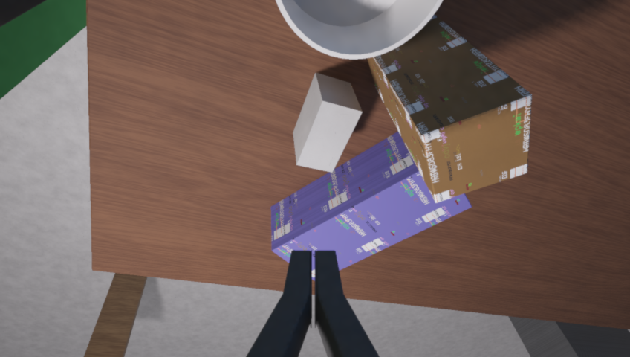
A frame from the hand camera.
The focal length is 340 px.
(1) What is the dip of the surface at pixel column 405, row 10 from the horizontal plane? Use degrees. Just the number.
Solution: 86
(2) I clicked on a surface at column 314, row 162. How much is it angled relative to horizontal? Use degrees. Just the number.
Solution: 0
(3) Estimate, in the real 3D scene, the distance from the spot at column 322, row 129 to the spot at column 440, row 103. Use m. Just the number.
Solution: 0.13
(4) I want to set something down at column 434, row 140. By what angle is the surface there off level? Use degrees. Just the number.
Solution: 0
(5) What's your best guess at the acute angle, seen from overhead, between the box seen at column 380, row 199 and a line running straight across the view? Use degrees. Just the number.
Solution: 35
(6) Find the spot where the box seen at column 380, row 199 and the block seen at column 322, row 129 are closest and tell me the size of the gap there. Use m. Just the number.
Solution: 0.04
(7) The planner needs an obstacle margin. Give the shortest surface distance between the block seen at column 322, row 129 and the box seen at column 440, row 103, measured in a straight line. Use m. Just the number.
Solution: 0.02
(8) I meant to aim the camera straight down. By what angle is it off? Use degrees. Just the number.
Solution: 42
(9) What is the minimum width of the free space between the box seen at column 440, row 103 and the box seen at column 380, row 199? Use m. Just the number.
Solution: 0.06
